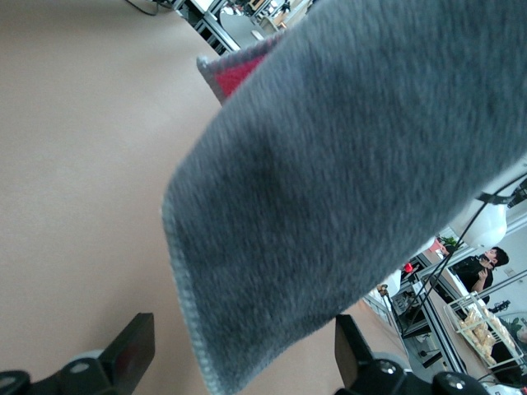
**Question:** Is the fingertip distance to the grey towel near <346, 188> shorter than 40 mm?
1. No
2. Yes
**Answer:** 1

